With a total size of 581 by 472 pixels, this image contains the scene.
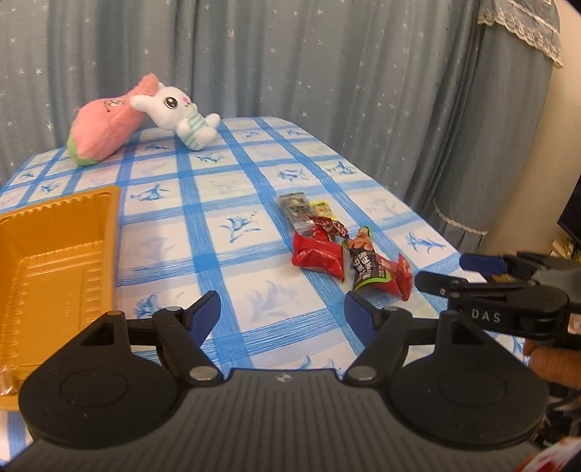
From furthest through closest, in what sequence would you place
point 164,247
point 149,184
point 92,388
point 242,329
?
point 149,184
point 164,247
point 242,329
point 92,388

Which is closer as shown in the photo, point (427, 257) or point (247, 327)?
point (247, 327)

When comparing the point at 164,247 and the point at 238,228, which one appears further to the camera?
the point at 238,228

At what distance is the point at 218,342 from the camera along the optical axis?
0.23 metres

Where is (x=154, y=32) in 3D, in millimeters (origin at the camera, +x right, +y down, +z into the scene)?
(-330, -505, 494)

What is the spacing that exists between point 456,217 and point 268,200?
115.9 cm

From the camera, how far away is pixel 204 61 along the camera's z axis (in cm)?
64.5

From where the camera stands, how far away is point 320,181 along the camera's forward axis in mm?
473

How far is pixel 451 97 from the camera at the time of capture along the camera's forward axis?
1014mm

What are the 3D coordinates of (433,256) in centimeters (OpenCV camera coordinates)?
(21.3, 3.8, 34.1)

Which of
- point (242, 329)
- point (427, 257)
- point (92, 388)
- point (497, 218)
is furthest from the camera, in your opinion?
point (497, 218)

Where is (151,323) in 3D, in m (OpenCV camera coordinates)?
(-0.049, 0.035, 0.087)

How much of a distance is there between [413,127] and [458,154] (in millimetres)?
292

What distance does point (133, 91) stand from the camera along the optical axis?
44.3 centimetres

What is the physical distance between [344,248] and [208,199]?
0.21m

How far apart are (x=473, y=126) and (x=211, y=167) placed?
1.15 m

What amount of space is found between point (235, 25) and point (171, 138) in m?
0.36

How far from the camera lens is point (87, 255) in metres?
0.28

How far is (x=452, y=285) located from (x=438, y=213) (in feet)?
4.11

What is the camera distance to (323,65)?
0.78 metres

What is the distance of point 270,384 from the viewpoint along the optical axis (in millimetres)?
57

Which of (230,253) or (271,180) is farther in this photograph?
(271,180)

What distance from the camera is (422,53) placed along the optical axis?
843 mm
